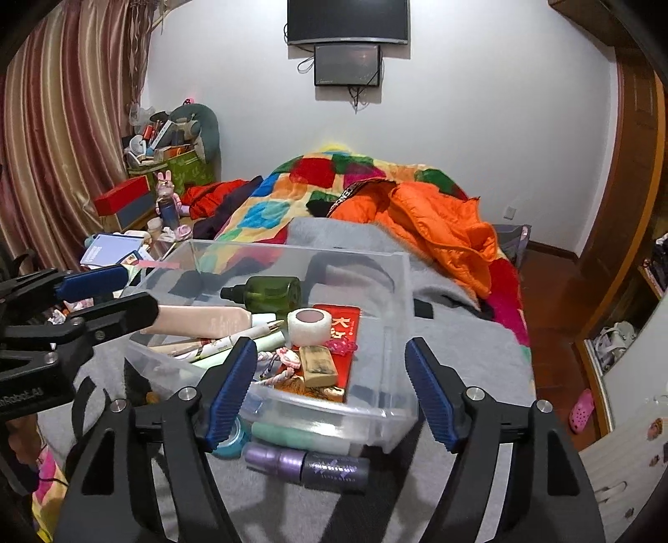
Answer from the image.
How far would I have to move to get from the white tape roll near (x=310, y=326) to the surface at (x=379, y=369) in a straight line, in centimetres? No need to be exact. 8 cm
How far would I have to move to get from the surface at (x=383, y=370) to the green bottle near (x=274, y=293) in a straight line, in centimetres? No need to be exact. 13 cm
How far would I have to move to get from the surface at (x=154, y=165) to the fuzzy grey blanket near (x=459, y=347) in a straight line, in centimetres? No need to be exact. 189 cm
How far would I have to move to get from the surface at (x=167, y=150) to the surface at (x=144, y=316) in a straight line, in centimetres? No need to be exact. 182 cm
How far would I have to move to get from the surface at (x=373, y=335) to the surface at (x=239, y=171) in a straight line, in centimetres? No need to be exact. 192 cm
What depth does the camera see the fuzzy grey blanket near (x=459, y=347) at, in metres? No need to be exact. 0.23 m
